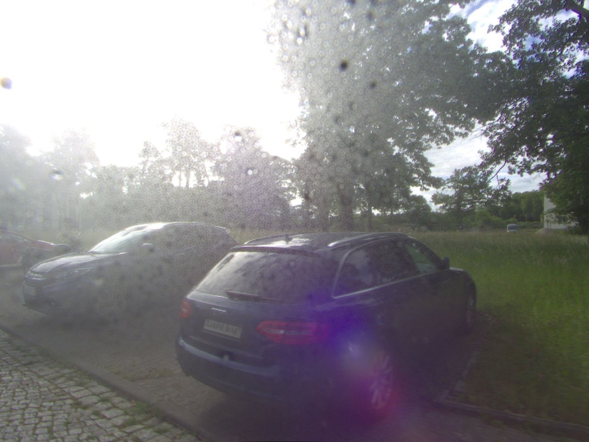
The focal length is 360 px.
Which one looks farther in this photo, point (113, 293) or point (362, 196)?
point (362, 196)

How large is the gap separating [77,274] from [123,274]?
2.28ft

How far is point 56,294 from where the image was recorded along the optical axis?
5.29 meters

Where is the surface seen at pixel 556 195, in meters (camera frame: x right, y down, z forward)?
(27.17, -2.57, 38.79)

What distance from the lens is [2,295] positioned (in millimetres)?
7819

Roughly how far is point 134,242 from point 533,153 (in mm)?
20532

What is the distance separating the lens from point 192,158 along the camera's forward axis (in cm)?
6376

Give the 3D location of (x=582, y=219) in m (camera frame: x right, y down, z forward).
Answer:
(29.05, -0.13, 37.81)

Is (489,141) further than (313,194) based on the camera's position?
No

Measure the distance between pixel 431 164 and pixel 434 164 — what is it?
194 mm

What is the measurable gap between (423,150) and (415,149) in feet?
1.85

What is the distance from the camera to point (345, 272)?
2.87 m

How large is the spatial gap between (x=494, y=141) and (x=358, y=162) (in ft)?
37.7

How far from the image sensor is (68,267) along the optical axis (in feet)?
17.8

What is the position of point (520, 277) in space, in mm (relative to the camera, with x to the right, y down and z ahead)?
(3989, 971, 6552)

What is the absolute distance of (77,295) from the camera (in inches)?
207

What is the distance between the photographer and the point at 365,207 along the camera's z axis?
1260 inches

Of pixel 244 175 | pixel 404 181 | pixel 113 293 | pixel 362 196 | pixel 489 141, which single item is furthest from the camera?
pixel 244 175

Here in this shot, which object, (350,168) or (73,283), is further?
(350,168)

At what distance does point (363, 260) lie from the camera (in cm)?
333

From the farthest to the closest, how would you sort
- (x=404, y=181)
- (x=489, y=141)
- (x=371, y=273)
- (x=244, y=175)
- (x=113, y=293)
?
(x=244, y=175), (x=404, y=181), (x=489, y=141), (x=113, y=293), (x=371, y=273)

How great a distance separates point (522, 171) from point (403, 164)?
2394 cm

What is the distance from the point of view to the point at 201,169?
65.3 m
